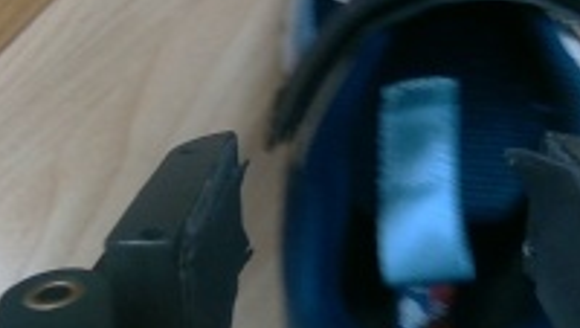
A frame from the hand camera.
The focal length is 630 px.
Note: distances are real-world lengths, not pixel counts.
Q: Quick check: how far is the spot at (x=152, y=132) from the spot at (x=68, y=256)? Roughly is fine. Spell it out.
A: Five centimetres.
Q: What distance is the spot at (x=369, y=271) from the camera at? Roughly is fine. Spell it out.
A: Sixteen centimetres.
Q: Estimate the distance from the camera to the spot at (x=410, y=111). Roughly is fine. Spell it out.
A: Sixteen centimetres.
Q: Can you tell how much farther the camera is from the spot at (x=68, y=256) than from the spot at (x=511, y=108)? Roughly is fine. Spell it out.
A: Seven centimetres.
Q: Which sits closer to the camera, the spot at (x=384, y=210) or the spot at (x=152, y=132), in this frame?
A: The spot at (x=384, y=210).
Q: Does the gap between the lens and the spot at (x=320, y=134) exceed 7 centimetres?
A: Yes.
